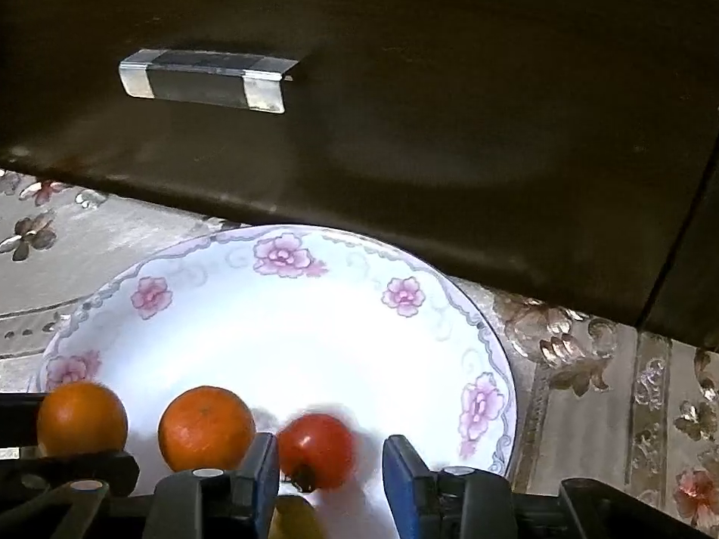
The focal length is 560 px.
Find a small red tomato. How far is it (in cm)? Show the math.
Position in the image: (317, 442)
Edges: (313, 413), (317, 489)
Size in pixels = sqrt((317 - 313)^2 + (489 - 413)^2) = 76 px
Physical size ≈ 2.6 cm
Distance = focal length * physical size / size in pixels = 560 * 2.6 / 76 = 19.2 cm
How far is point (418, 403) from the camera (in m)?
0.217
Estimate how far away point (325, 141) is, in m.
0.254
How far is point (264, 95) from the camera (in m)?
0.228
